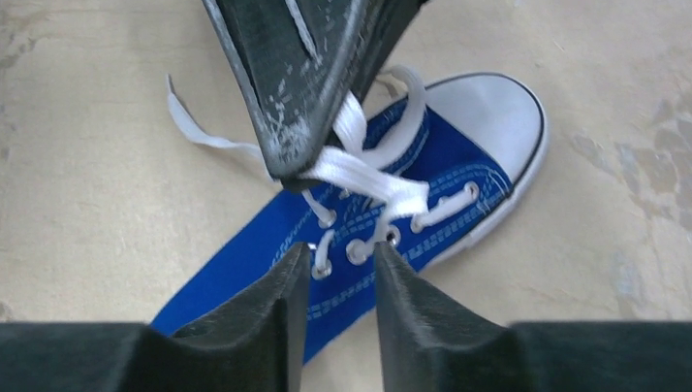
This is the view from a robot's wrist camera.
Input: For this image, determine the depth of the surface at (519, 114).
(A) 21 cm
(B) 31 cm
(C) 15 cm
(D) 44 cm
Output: (A) 21 cm
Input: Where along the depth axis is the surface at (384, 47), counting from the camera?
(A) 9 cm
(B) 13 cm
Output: (B) 13 cm
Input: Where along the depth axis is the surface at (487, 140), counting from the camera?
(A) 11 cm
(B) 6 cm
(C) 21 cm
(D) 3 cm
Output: (C) 21 cm
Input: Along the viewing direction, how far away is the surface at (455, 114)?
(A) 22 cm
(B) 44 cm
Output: (A) 22 cm
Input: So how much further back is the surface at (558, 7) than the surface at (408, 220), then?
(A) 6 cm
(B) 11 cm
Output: (B) 11 cm
